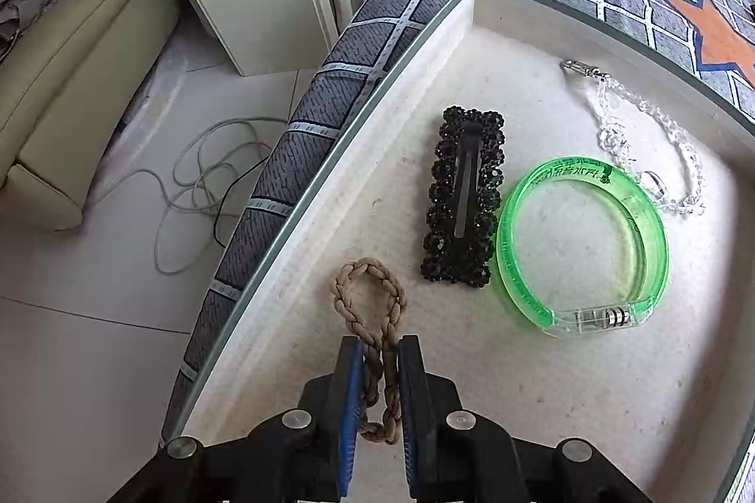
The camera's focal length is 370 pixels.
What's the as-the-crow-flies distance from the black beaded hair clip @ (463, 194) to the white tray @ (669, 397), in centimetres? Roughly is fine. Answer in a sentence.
The straight-line distance between the black beaded hair clip @ (463, 194) and the white tray @ (669, 397) is 13 centimetres.
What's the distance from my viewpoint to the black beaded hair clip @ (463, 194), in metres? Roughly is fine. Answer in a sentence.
The black beaded hair clip @ (463, 194) has a depth from the camera of 0.15 metres.
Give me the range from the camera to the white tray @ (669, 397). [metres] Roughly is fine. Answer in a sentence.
The distance between the lens and the white tray @ (669, 397) is 0.12 metres.
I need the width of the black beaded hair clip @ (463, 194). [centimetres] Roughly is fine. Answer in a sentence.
The physical width of the black beaded hair clip @ (463, 194) comes out to 3 centimetres.
